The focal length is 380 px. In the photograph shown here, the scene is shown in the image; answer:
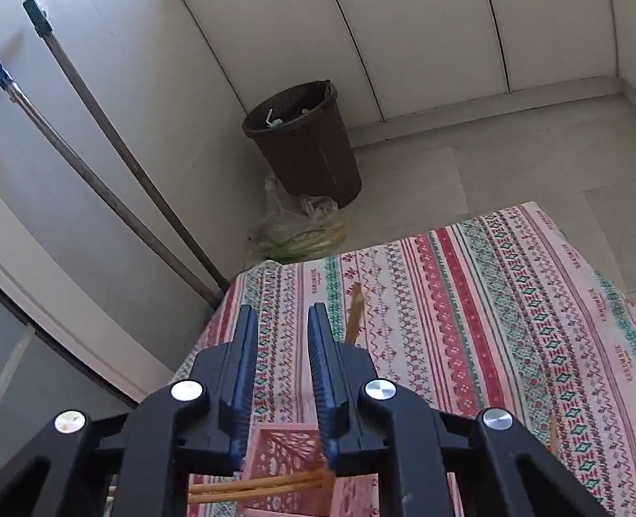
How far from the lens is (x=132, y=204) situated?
0.662 m

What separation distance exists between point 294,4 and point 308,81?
238 mm

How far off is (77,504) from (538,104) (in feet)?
4.164

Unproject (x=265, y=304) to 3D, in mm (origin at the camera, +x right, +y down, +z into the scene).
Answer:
(-70, 62, 513)

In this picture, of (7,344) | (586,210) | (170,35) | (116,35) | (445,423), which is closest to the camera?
(445,423)

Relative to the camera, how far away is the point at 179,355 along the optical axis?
0.719 metres

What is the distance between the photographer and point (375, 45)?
91.7cm

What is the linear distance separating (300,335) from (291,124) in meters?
0.548

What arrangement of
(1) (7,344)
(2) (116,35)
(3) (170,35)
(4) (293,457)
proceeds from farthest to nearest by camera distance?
1. (3) (170,35)
2. (2) (116,35)
3. (1) (7,344)
4. (4) (293,457)

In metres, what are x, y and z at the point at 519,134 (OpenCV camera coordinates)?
(0.591, -0.340, 0.958)

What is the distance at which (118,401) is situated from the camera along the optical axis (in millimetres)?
461

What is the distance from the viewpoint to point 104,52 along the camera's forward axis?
0.606 m

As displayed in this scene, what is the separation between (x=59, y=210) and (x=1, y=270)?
8.21 inches

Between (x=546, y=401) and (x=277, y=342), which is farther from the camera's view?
(x=277, y=342)

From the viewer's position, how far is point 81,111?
0.554 m

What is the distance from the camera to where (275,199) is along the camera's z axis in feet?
3.326

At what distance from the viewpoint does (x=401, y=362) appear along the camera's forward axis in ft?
1.228

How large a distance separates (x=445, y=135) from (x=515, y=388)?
0.946 m

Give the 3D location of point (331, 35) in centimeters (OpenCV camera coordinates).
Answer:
(4.7, -59.8, 91.3)

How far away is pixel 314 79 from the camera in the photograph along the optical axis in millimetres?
1019

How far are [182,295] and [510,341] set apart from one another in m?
0.625

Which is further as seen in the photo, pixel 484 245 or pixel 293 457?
pixel 484 245

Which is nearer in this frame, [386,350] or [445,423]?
[445,423]
